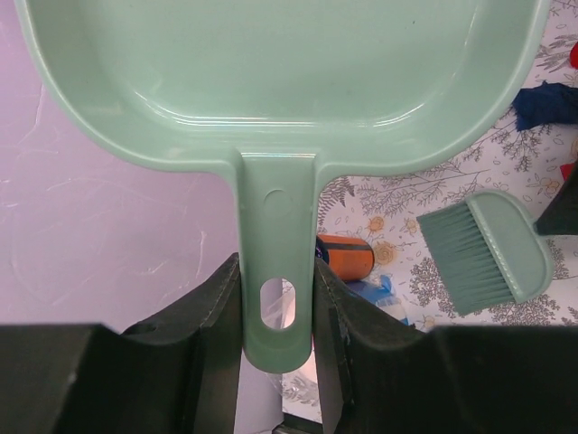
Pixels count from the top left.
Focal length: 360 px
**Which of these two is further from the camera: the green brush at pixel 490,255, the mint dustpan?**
the green brush

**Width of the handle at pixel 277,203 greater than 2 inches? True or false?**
false

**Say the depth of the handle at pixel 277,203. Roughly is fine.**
~4 inches

